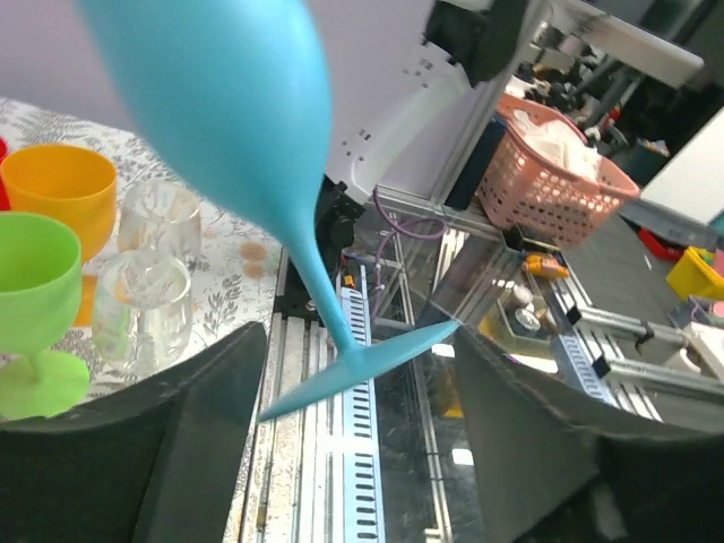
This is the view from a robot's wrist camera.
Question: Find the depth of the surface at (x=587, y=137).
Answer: Along the camera's viewing axis, the surface at (x=587, y=137) is 50.6 inches out.

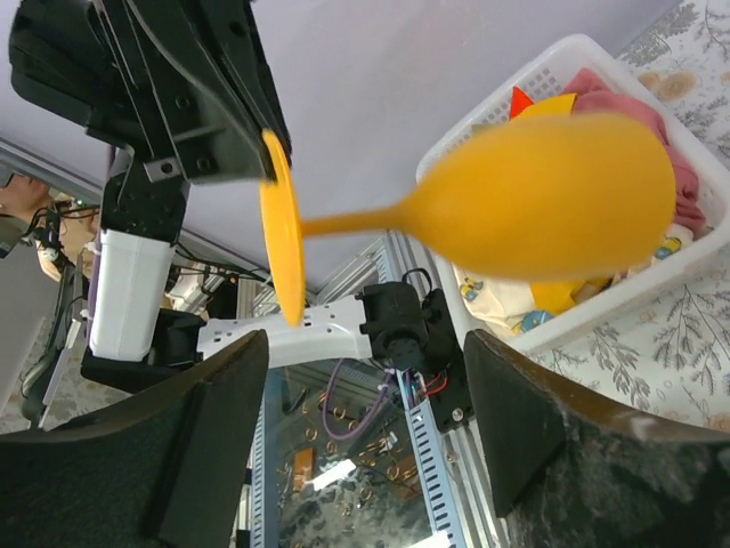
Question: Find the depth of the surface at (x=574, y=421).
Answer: Along the camera's viewing axis, the surface at (x=574, y=421) is 2.8 inches out.

